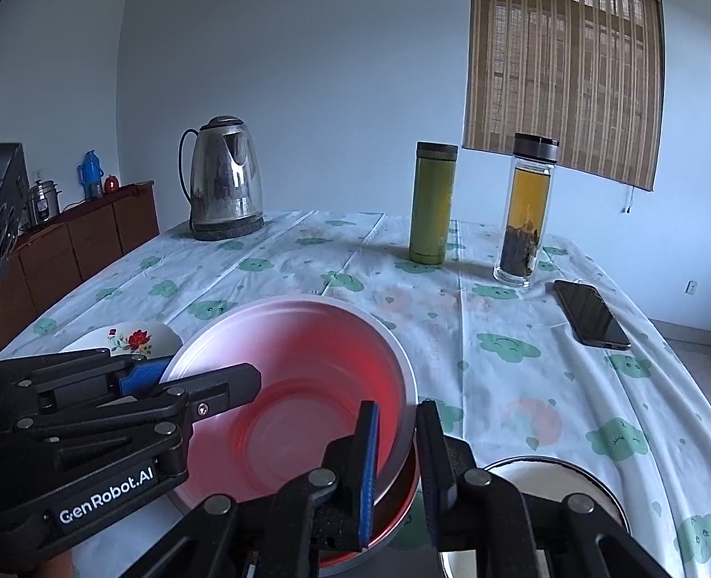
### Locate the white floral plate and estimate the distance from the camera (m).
<130, 337>, 0.282 m

